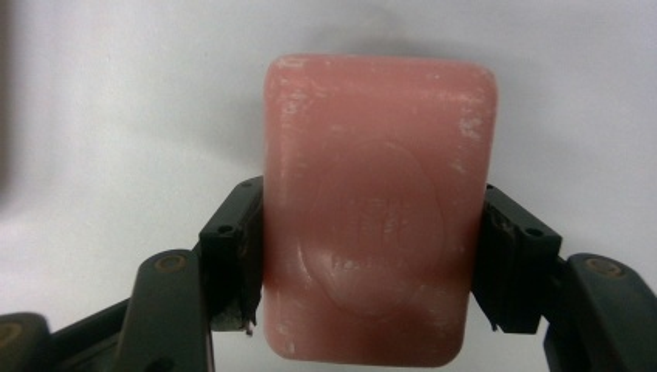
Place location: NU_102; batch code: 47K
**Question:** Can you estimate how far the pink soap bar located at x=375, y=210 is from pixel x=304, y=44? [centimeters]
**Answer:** 7

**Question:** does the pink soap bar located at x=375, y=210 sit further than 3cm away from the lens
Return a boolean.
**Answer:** true

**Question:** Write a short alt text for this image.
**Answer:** Pink soap-like bar between black gripper fingers

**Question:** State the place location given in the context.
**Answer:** NU_102

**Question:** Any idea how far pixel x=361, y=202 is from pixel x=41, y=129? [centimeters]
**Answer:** 12

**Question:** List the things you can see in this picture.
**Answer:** A pink bar that looks like soap, two black gripper fingers and a plain whitish surface are in view.

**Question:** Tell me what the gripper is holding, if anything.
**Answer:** The gripper is holding a pink, rounded rectangular block that looks like a bar of soap.

